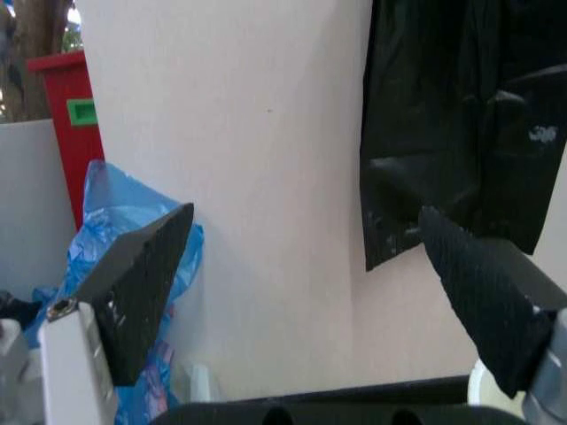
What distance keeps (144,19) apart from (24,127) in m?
0.425

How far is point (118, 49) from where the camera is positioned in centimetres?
42.9

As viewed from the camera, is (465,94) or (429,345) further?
(429,345)

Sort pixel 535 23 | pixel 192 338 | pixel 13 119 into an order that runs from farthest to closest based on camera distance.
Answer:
pixel 13 119, pixel 192 338, pixel 535 23

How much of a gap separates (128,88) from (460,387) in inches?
30.44

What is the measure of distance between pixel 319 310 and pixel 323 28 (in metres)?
0.374

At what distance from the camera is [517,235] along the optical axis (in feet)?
1.552

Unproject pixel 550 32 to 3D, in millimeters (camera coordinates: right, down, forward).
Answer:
(368, -187, 390)

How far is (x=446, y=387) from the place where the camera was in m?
0.614

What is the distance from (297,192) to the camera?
0.500 meters

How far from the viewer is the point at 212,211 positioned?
50.1 centimetres

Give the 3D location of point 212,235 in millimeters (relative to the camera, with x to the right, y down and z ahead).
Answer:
(-123, 29, 512)

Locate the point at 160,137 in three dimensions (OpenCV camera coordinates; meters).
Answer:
(-0.195, -0.093, 0.464)

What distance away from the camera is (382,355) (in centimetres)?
59.4

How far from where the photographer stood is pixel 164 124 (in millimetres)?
459

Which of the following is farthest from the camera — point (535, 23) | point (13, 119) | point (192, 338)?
point (13, 119)

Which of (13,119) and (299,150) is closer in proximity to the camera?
(299,150)

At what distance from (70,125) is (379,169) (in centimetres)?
61.5

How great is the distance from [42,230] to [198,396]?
1.605 feet

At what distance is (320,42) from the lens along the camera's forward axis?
442mm

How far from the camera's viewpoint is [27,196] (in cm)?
64.6

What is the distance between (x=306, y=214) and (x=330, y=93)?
0.158 m

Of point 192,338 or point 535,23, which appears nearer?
point 535,23
